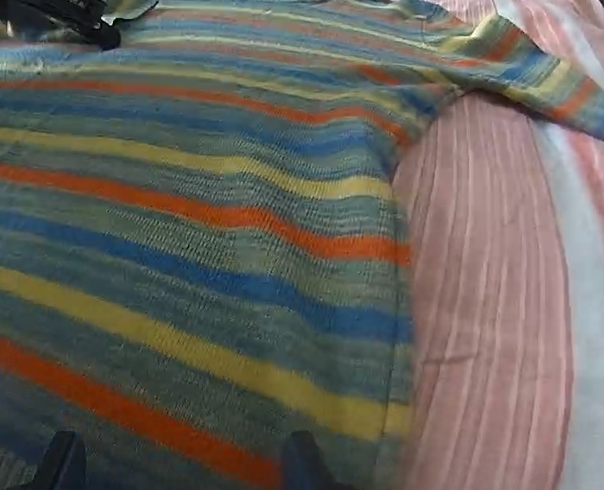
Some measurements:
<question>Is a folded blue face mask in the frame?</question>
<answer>no</answer>
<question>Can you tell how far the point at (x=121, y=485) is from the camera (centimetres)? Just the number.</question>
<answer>11.8</answer>
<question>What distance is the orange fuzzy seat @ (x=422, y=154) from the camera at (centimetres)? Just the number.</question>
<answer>orange fuzzy seat not visible</answer>
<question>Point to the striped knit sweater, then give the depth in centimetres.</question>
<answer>(x=142, y=218), 19.0 cm</answer>
